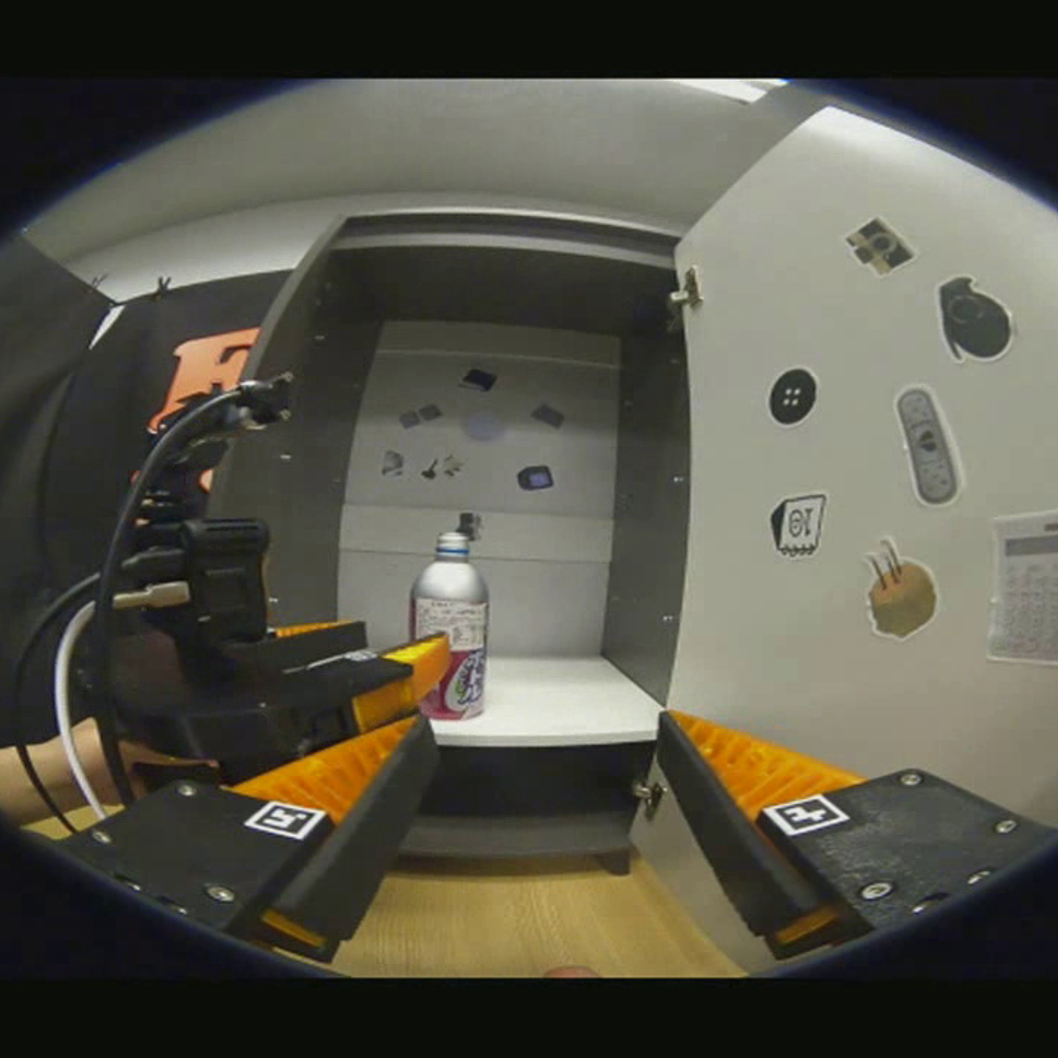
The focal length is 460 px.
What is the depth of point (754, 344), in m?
0.283
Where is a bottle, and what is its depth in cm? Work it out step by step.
Position in the image: (451, 589)
Edge pixels: (410, 616), (487, 619)
Size in pixels = sqrt((487 - 410)^2 + (619 - 616)^2) = 77 px
Physical size ≈ 6.7 cm
Distance from the camera = focal length * physical size / size in pixels = 460 * 6.7 / 77 = 40.0 cm
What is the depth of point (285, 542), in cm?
42.5
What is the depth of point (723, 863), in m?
0.074
